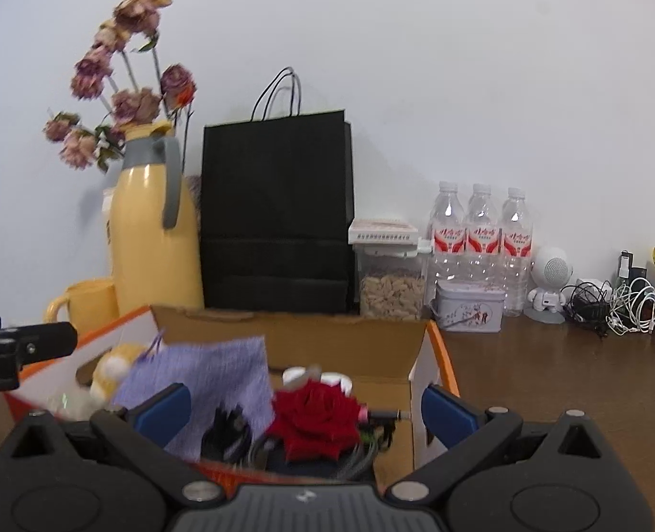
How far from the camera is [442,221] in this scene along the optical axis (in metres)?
0.586

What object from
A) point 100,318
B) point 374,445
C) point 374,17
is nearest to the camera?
point 374,445

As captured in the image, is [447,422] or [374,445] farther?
[374,445]

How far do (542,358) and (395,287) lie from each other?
0.239 m

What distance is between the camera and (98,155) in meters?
0.521

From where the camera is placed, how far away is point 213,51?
2.036 ft

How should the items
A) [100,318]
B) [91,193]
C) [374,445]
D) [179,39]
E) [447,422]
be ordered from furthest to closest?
[91,193]
[179,39]
[100,318]
[374,445]
[447,422]

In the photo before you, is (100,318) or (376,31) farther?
(376,31)

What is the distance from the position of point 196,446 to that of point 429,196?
0.546 metres

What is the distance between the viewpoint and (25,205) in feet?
2.597

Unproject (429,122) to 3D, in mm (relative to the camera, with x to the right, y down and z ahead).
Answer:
(182, -260, 583)

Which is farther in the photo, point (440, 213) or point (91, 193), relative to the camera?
point (91, 193)

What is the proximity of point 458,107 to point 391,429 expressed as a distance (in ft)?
1.858

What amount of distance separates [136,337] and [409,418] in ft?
0.986

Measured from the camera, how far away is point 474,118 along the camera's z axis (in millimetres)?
565

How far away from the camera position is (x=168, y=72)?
0.462 metres

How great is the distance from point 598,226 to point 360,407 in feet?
2.092

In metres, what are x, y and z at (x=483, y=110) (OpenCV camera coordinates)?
(0.282, -0.287, 0.558)

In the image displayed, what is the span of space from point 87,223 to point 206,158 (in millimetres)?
448

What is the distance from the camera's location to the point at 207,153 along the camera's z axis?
56.4 cm

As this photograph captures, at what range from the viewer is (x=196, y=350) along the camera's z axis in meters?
0.204

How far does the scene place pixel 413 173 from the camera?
0.607 metres

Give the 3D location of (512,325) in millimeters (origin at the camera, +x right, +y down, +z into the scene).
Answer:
(306, 91, 525)
